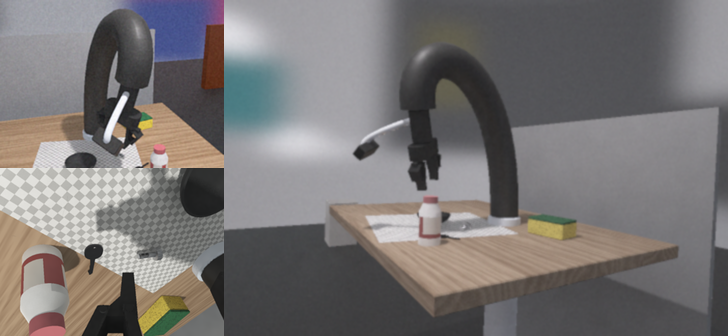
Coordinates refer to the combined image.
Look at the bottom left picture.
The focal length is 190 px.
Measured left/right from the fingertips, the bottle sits 4.2 in to the left.
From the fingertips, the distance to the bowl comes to 6.1 in.
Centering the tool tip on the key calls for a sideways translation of 2.9 in to the left.
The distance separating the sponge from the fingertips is 10.6 in.
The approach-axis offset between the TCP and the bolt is 4.3 in.
